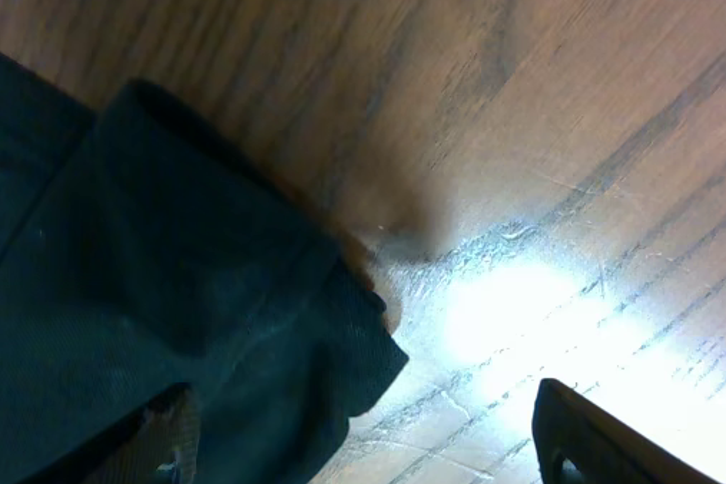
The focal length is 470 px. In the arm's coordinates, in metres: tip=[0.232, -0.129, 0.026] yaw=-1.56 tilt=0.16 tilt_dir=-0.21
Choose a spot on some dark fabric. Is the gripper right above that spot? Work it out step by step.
Dark fabric: at (171, 281)
Going straight down, the gripper lands at: (357, 333)
Error right in the picture ≈ -0.050 m
Error up in the picture ≈ 0.016 m
Picture right, in the arm's axes = (cos(yaw), sin(yaw)) = (cos(-1.56), sin(-1.56)) = (0.011, -1.000)
Picture up, in the arm's axes = (-sin(yaw), cos(yaw)) = (1.000, 0.011)
Move = error right × picture right + error up × picture up = -0.050 × (0.011, -1.000) + 0.016 × (1.000, 0.011) = (0.015, 0.050) m
Goal = tip + move = (0.232, -0.129) + (0.015, 0.050) = (0.247, -0.079) m
Distance to move = √(0.015² + 0.050²) = 0.052 m
Lined up (within 0.02 m)? 0.052 ≥ 0.02, so no
